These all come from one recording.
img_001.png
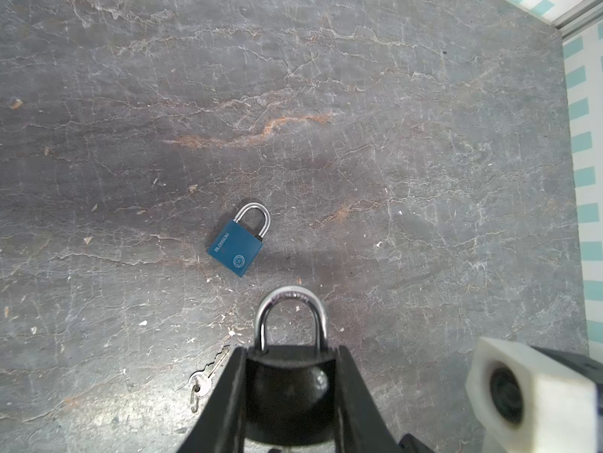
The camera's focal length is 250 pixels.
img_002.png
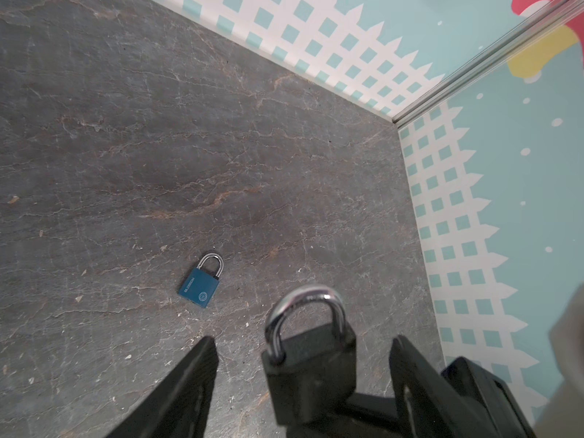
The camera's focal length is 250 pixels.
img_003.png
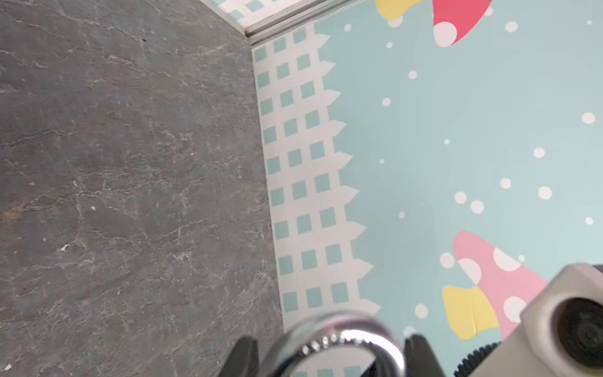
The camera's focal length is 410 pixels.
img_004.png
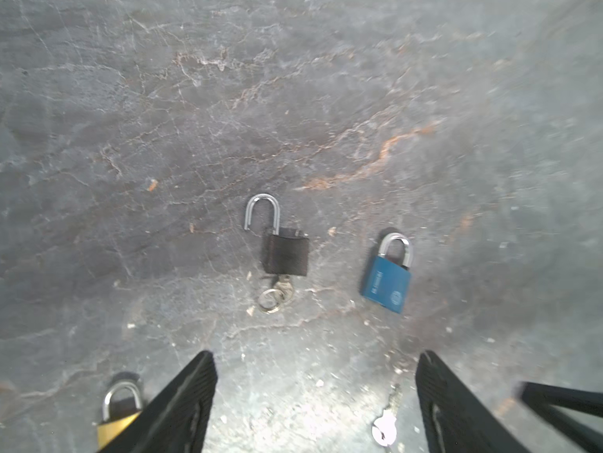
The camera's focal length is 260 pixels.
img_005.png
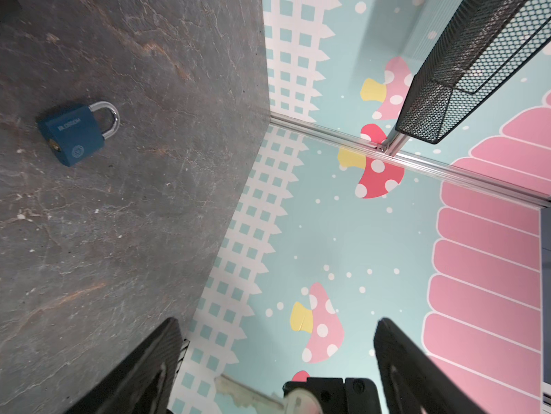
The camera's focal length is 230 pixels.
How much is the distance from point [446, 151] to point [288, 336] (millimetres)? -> ~719 millimeters.
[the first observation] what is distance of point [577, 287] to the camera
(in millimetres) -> ~413 millimeters.
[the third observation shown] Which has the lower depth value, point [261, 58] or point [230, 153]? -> Point [230, 153].
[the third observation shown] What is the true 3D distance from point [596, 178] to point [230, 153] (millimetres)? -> ~546 millimeters.
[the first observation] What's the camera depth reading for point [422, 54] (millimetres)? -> ~344 millimeters.
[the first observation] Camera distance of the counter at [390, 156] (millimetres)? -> ~309 millimeters.
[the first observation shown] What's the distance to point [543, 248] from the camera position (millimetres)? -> ~394 millimeters.
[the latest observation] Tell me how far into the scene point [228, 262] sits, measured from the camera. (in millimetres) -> ~733 millimeters.
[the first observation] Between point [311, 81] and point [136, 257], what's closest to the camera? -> Point [136, 257].
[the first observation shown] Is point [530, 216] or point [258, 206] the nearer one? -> Point [258, 206].
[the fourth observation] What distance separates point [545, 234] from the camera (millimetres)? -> ~300 millimeters.
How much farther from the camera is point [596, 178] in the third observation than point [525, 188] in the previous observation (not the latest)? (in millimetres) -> 250 millimeters.
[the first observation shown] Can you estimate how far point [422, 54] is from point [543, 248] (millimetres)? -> ~316 millimeters.
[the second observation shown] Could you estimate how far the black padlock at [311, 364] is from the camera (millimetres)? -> ~77 millimeters.
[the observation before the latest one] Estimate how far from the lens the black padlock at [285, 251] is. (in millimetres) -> ~203 millimeters.
